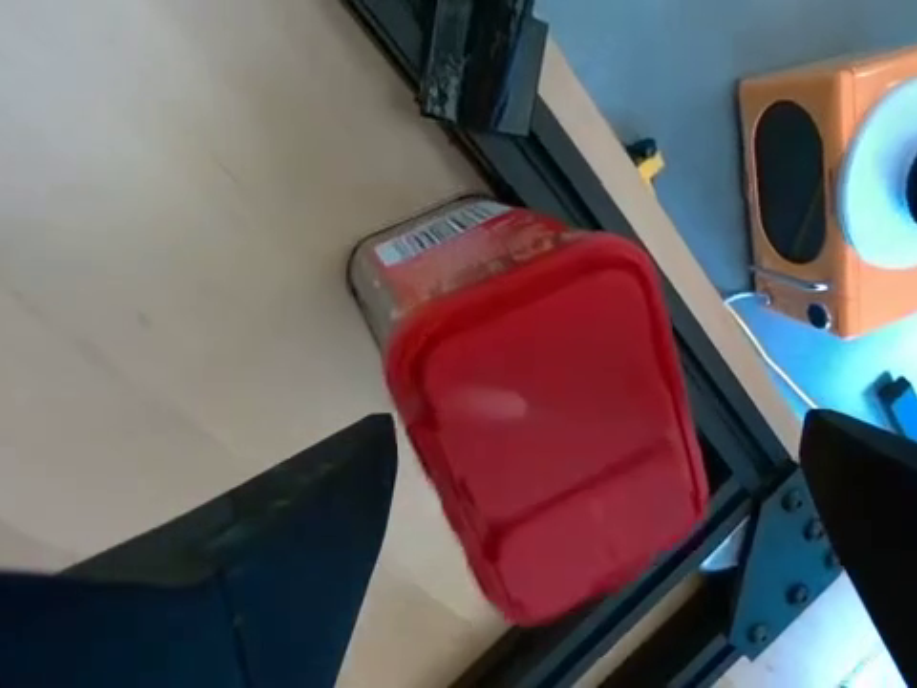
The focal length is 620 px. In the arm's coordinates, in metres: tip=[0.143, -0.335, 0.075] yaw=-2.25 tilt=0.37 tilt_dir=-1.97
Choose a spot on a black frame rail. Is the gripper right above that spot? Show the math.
Black frame rail: at (568, 186)
Spot straight below the gripper: (592, 449)
Gap right in the picture ≈ 0.021 m (measured parallel to the ground, though from here the point appears left of the landing spot)
Gap up in the picture ≈ 0.044 m
Picture right, in the arm's axes = (cos(yaw), sin(yaw)) = (cos(-2.25), sin(-2.25)) = (-0.628, -0.778)
Picture up, in the arm's axes = (-sin(yaw), cos(yaw)) = (0.778, -0.628)
Move = gap right * picture right + gap up * picture up = 0.021 * (-0.628, -0.778) + 0.044 * (0.778, -0.628) = (0.021, -0.044) m
Goal = tip + move = (0.143, -0.335) + (0.021, -0.044) = (0.164, -0.379) m
Distance to move = sqrt(0.021^2 + (-0.044)^2) = 0.049 m
Lined up (within 0.02 m)? 0.049 >= 0.02, so no
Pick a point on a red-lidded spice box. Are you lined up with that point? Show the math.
Red-lidded spice box: at (535, 413)
Spot straight below the gripper: (592, 449)
Gap right in the picture ≈ -0.011 m
Gap up in the picture ≈ 0.009 m
Picture right, in the arm's axes = (cos(yaw), sin(yaw)) = (cos(-2.25), sin(-2.25)) = (-0.628, -0.778)
Picture up, in the arm's axes = (-sin(yaw), cos(yaw)) = (0.778, -0.628)
Move = gap right * picture right + gap up * picture up = -0.011 * (-0.628, -0.778) + 0.009 * (0.778, -0.628) = (0.014, 0.003) m
Goal = tip + move = (0.143, -0.335) + (0.014, 0.003) = (0.157, -0.332) m
Distance to move = sqrt(0.014^2 + 0.003^2) = 0.014 m
Lined up (within 0.02 m)? 0.014 < 0.02, so yes
